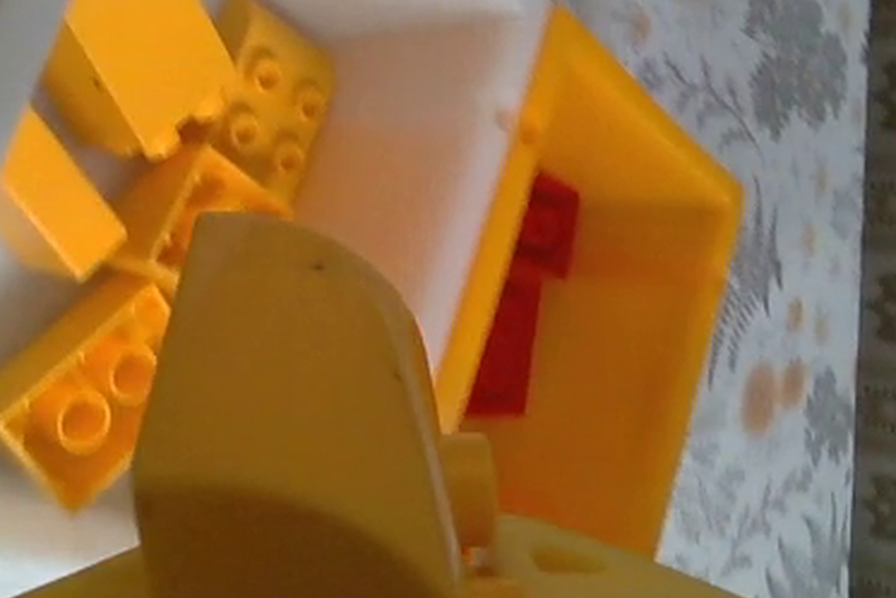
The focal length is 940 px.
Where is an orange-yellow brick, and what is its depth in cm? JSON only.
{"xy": [138, 66], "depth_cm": 20.7}
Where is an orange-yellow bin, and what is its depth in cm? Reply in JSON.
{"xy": [592, 455], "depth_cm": 30.3}
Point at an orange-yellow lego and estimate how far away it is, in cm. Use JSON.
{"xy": [68, 399], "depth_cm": 20.7}
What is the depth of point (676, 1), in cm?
41.7
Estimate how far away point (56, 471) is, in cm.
21.0
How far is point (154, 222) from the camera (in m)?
0.217
